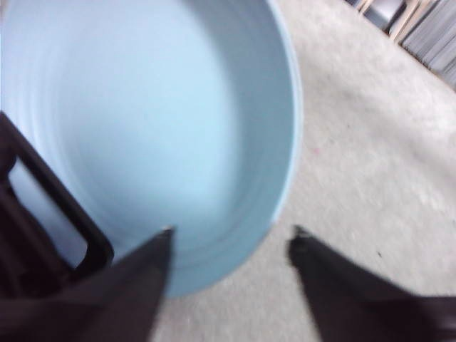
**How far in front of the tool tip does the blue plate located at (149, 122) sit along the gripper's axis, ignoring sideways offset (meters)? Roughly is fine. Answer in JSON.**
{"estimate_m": 0.09}

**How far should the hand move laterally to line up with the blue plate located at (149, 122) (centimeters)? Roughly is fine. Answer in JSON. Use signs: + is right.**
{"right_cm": -5}

